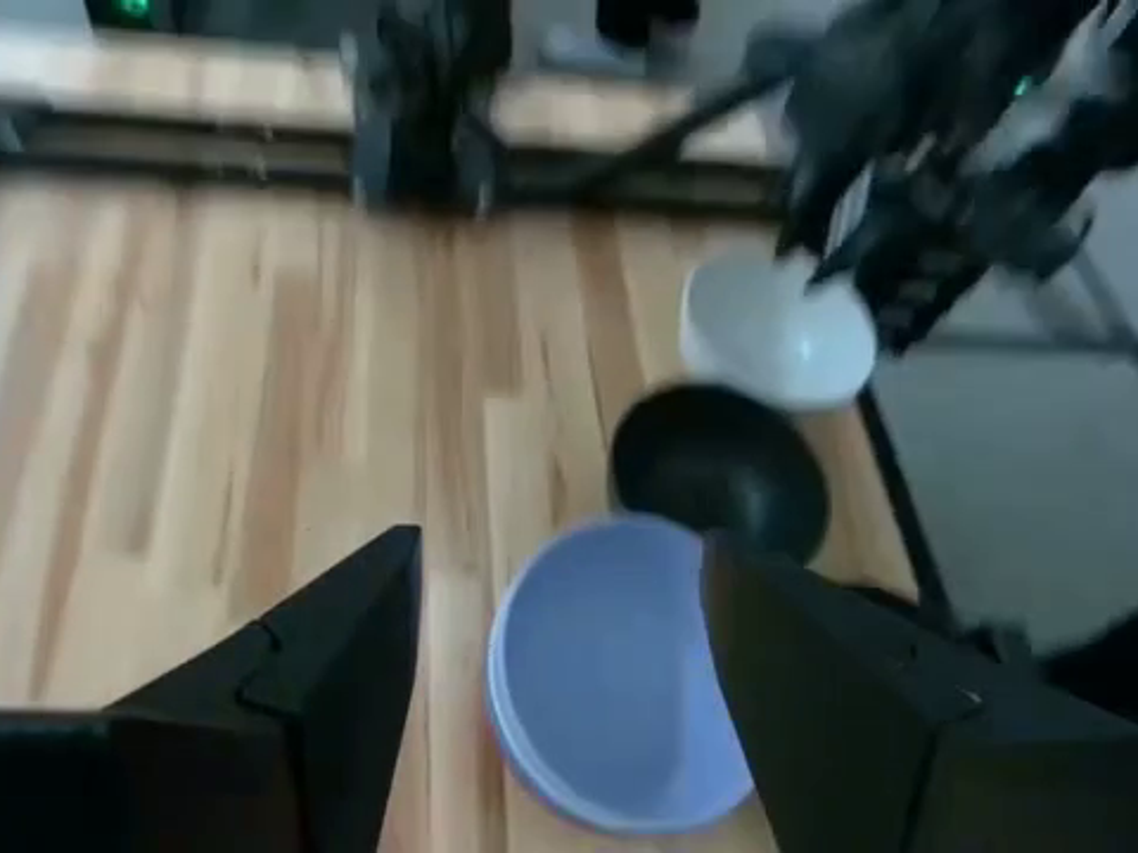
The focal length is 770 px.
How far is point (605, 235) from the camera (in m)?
0.714
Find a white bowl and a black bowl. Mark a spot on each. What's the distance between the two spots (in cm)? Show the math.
White bowl: at (776, 335), depth ≈ 62.5 cm
Black bowl: at (714, 463), depth ≈ 56.2 cm
Gap across the image ≈ 12.2 cm
Depth gap = 62.5 - 56.2 = 6.3 cm
Straight-line distance = √(gap across the image² + depth gap²) = √(12.2² + 6.3²) = 13.7 cm
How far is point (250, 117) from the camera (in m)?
0.700
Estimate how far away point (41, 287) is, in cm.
58.8
